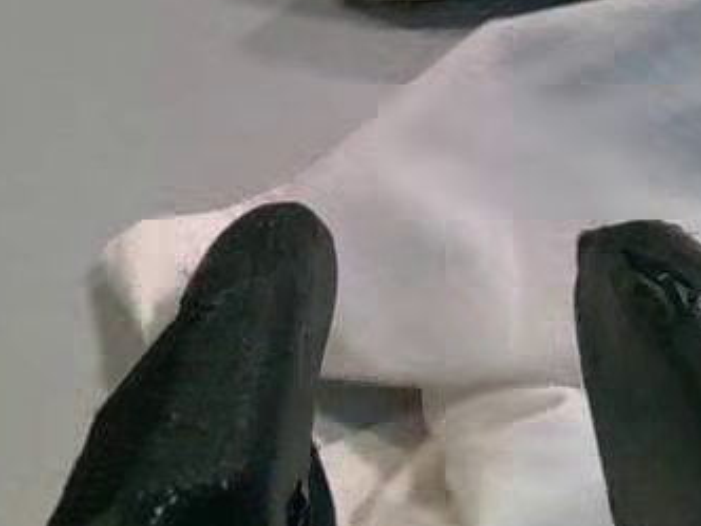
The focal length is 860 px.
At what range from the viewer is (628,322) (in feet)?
0.265

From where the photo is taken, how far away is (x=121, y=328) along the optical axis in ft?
0.753

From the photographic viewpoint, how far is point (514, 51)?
17.8 centimetres

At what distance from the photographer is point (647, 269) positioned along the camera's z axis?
3.16 inches

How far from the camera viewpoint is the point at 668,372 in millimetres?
72

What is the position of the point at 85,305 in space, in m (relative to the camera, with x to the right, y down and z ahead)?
(-0.072, 0.011, 0.238)

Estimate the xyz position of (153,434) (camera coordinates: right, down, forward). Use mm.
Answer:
(-14, 12, 65)

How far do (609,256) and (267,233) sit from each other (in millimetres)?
35

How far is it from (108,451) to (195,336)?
12 millimetres

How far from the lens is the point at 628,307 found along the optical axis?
0.081 metres

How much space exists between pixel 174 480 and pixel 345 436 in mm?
134

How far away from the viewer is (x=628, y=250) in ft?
0.279

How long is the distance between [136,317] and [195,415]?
169 millimetres

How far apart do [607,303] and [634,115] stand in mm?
96

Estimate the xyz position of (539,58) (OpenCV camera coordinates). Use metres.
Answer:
(0.039, -0.043, 0.176)

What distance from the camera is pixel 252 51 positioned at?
1.234ft

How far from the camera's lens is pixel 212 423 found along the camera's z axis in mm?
65
